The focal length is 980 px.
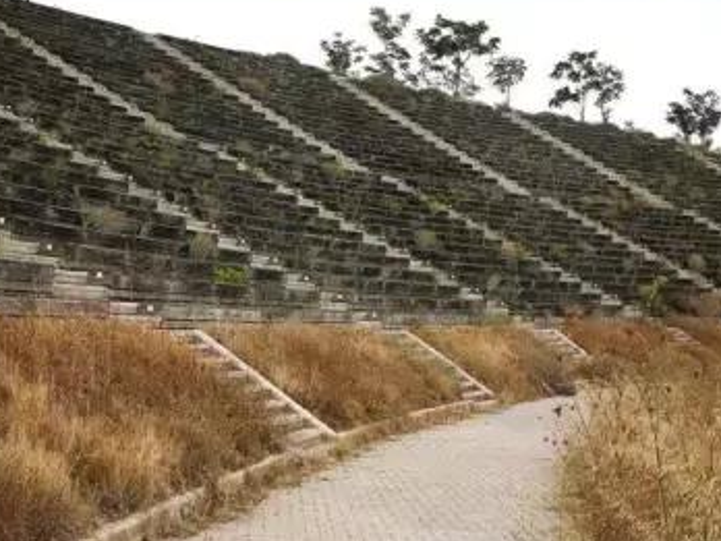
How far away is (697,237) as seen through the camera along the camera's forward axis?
3618 centimetres

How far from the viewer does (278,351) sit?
14.5m

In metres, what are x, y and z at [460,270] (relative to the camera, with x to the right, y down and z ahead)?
(2.68, 0.00, 26.28)

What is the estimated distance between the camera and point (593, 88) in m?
76.4

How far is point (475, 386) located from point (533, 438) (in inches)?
189

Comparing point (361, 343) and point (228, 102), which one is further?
point (228, 102)

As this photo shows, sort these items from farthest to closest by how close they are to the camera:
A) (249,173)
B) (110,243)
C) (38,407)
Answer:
1. (249,173)
2. (110,243)
3. (38,407)

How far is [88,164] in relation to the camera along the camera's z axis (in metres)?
19.8

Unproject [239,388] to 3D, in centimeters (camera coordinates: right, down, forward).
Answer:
(-149, 145, 1201)

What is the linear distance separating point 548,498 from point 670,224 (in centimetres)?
2920

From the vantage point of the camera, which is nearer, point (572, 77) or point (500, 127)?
point (500, 127)

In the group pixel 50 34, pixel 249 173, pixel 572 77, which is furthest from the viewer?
pixel 572 77

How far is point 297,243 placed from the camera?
22147mm

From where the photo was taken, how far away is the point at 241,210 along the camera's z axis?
22245mm

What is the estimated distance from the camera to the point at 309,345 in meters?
15.2

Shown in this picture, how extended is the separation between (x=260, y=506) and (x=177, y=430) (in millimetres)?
1138

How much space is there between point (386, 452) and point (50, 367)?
4.82m

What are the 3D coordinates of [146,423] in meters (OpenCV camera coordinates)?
(-2.01, 1.43, 9.11)

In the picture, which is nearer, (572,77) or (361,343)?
(361,343)

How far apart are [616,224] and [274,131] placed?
12793 mm

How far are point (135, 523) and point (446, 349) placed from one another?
13.3m

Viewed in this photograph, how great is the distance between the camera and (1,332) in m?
9.77

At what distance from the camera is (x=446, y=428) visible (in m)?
15.1
